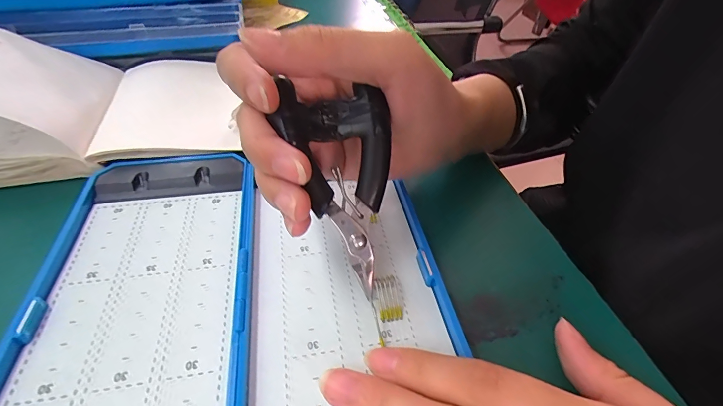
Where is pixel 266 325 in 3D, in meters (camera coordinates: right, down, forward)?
(-0.040, 0.052, 0.159)

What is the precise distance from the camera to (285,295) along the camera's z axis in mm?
171

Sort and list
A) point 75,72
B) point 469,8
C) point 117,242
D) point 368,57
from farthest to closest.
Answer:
point 469,8 → point 75,72 → point 117,242 → point 368,57

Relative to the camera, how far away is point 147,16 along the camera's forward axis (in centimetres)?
33.4

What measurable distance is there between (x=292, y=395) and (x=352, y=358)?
26mm

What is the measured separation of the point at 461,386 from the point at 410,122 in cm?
10.5

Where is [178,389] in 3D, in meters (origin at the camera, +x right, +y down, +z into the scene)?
(-0.068, 0.070, 0.140)

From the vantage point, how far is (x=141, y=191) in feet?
0.707

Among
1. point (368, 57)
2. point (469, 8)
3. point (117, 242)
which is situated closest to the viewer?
point (368, 57)

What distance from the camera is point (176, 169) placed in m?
0.224

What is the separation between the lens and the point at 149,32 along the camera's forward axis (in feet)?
0.976

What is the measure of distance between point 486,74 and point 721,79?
109 mm

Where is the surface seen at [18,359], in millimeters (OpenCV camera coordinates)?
(-133, 61, 146)

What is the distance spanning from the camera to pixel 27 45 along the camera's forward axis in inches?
10.77

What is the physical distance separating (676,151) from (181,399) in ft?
0.816

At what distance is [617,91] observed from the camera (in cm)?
22.9

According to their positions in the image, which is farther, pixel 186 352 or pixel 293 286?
pixel 293 286

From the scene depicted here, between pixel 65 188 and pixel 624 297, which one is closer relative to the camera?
pixel 624 297

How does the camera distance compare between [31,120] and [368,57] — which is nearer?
[368,57]

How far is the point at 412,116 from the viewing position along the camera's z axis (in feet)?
0.526

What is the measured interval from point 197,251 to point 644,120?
0.252 meters

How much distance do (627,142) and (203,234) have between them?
249 mm

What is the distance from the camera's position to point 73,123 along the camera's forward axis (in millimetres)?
232
